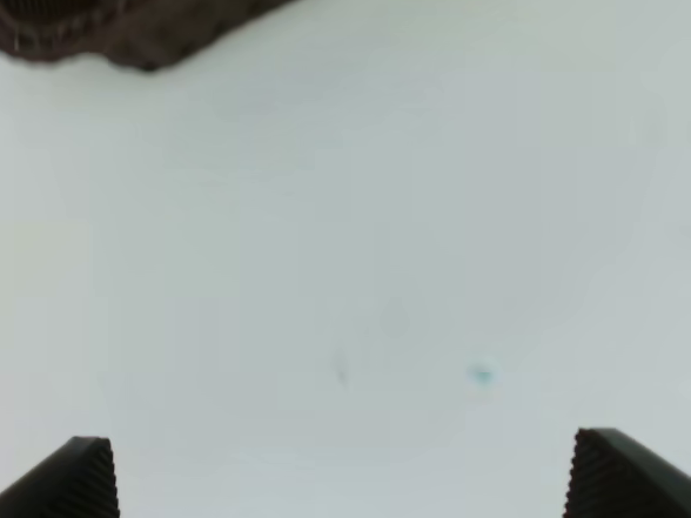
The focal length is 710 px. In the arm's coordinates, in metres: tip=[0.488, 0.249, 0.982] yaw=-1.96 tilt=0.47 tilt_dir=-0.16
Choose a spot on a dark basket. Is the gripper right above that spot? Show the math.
Dark basket: pixel (116, 31)
Going straight down, the gripper lands at: (383, 362)
Offset right in the image ≈ -0.111 m
Offset up in the image ≈ 0.150 m
Image right, in the arm's axes = (cos(yaw), sin(yaw)) = (cos(-1.96), sin(-1.96)) = (-0.379, -0.925)
Image up, in the arm's axes = (-sin(yaw), cos(yaw)) = (0.925, -0.379)
Move = offset right * image right + offset up * image up = -0.111 * (-0.379, -0.925) + 0.150 * (0.925, -0.379) = (0.181, 0.046) m
Target = tip + move = (0.488, 0.249) + (0.181, 0.046) = (0.669, 0.295) m
Distance to move = sqrt(0.181^2 + 0.046^2) = 0.187 m
Lined up (within 0.02 m)? 0.187 >= 0.02, so no
